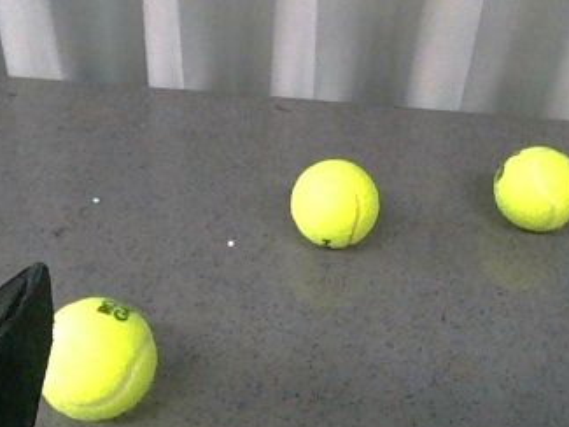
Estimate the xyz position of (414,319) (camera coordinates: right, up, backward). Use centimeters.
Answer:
(8.8, -7.2, -48.9)

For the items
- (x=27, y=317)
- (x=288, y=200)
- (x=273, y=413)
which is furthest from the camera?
(x=288, y=200)

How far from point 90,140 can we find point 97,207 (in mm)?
107

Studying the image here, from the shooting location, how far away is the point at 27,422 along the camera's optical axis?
3.70 inches

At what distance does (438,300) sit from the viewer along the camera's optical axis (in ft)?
1.656

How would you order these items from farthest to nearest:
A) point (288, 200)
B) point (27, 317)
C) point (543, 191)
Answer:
point (288, 200), point (543, 191), point (27, 317)

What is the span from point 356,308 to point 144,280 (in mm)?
150

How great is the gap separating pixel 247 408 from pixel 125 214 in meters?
0.207

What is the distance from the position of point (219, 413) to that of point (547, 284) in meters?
0.266

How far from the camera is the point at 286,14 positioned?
689 millimetres

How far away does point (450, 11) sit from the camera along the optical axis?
0.674 m

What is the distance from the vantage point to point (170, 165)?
0.619 m

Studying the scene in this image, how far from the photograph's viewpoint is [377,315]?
1.605 feet

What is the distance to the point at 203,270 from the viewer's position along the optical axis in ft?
1.678

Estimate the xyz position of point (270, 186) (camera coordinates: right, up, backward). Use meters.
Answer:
(-0.012, 0.024, -0.605)

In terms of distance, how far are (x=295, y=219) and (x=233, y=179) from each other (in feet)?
0.241

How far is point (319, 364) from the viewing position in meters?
0.450

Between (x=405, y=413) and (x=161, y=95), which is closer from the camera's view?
(x=405, y=413)

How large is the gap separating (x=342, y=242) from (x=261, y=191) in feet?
0.337

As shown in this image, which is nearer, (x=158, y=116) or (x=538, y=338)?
(x=538, y=338)

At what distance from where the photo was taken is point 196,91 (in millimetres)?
741

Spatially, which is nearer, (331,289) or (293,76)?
(331,289)

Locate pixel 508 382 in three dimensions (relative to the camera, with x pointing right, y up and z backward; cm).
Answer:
(14.0, -10.5, -45.0)
